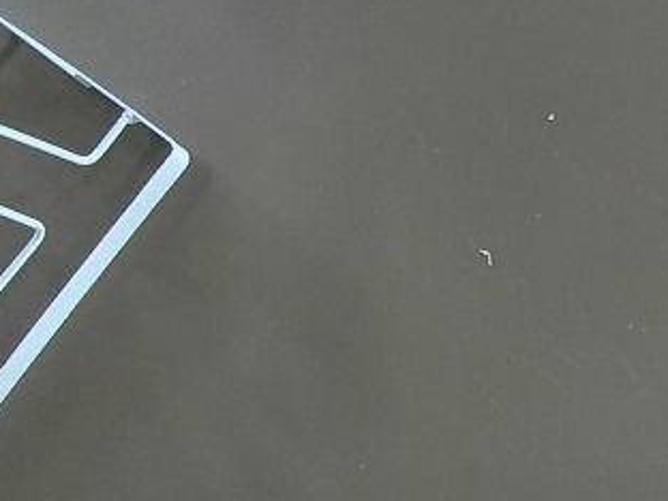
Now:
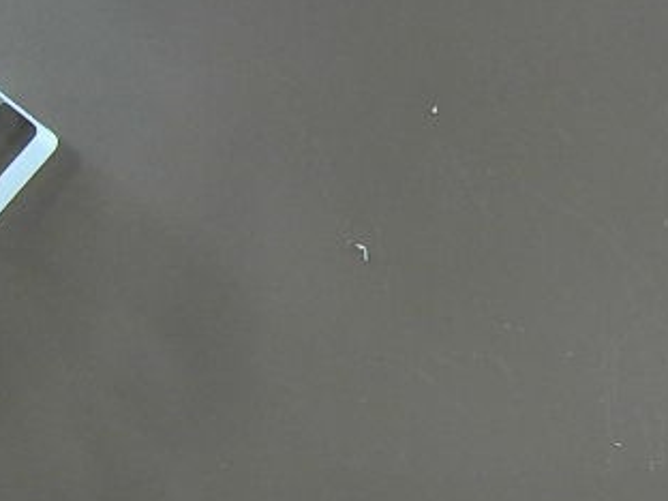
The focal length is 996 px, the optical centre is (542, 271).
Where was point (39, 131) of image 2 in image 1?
[174, 149]
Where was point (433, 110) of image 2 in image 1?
[551, 117]
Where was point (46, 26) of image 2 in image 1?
[173, 46]
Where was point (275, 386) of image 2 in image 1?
[408, 389]
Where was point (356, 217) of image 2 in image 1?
[480, 224]
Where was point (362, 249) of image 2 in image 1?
[486, 254]
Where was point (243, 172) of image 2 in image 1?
[369, 182]
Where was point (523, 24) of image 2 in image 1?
[635, 30]
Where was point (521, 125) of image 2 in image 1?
[637, 129]
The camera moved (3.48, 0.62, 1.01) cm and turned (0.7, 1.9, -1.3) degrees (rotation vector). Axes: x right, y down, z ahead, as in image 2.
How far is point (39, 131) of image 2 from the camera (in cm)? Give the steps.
In image 1: (174, 149)
Lens distortion: small
Without the rotation = (174, 149) rotated by (-0.7, -1.9, 1.3) degrees = (139, 151)
Parallax in x = 139 − 39 = 100 px
Pixels from centre = 139 − 542 = -403 px
Depth = (focal length × move right − pixels from centre × move ahead) ÷ parallax = (996 × 3.48 − (-403) × 1.01) ÷ 100 = (3466.08 − (-407.03)) ÷ 100 = 3873.11 ÷ 100 = 38.7 cm
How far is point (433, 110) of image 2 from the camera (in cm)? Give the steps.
In image 1: (551, 117)
Lens distortion: small
Without the rotation = (551, 117) rotated by (-0.7, -1.9, 1.3) degrees = (521, 129)
Parallax in x = 521 − 433 = 88 px
Pixels from centre = 521 − 542 = -21 px
Depth = (focal length × move right − pixels from centre × move ahead) ÷ parallax = (996 × 3.48 − (-21) × 1.01) ÷ 88 = (3466.08 − (-21.21)) ÷ 88 = 3487.29 ÷ 88 = 39.6 cm
